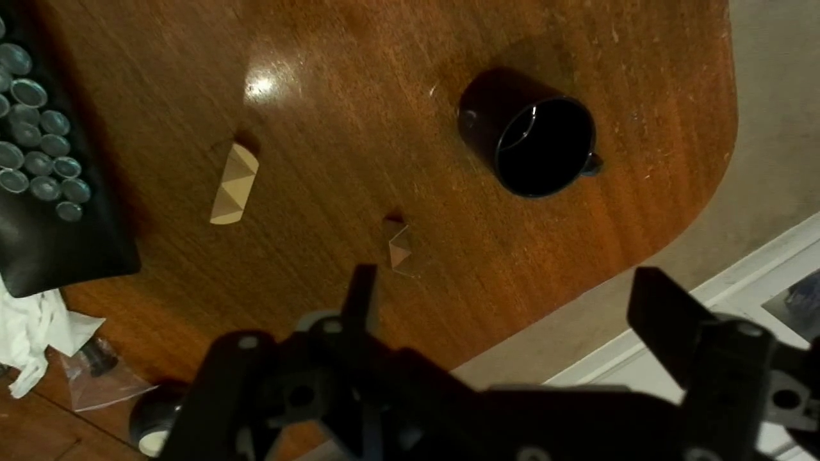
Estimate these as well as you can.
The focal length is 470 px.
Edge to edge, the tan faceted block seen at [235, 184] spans 2 cm.
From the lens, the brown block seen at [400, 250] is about 46 cm away.
